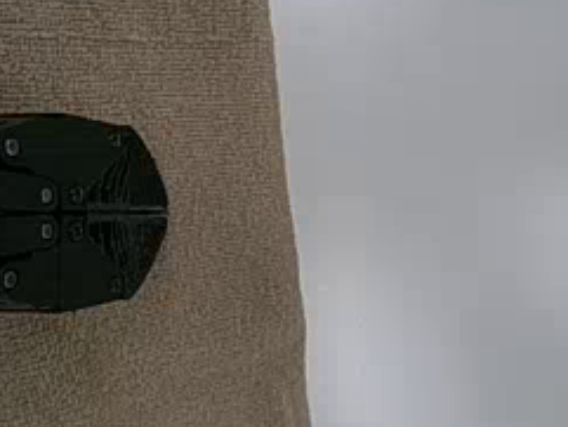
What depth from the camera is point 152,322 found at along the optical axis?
0.664 ft

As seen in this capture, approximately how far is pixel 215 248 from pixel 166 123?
0.176 ft

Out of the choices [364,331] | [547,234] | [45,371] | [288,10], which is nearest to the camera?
[45,371]

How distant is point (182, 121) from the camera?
201 millimetres

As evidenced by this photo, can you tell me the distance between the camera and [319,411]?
275 mm

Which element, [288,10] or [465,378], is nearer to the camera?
[288,10]

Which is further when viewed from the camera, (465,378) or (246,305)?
(465,378)

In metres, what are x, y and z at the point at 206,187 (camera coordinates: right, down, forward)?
(-0.030, -0.010, 0.209)

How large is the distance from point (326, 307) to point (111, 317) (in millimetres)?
114

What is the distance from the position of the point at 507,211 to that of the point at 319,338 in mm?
182

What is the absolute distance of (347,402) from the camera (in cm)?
28.6

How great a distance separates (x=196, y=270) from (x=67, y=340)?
5.2 cm

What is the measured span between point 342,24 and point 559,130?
23.3 centimetres

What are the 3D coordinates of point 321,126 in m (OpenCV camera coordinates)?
(0.020, -0.044, 0.256)

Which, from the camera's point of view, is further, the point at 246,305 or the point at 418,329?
the point at 418,329

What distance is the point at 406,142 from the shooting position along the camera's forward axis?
11.48 inches

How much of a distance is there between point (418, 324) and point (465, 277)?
2.06 inches

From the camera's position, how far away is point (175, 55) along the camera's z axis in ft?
0.646

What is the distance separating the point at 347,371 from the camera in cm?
28.4

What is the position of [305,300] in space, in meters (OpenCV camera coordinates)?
(0.012, 0.045, 0.262)

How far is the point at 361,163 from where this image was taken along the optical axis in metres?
0.274

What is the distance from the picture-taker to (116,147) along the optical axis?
17.0 cm

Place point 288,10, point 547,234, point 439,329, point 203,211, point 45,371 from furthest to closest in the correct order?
1. point 547,234
2. point 439,329
3. point 288,10
4. point 203,211
5. point 45,371
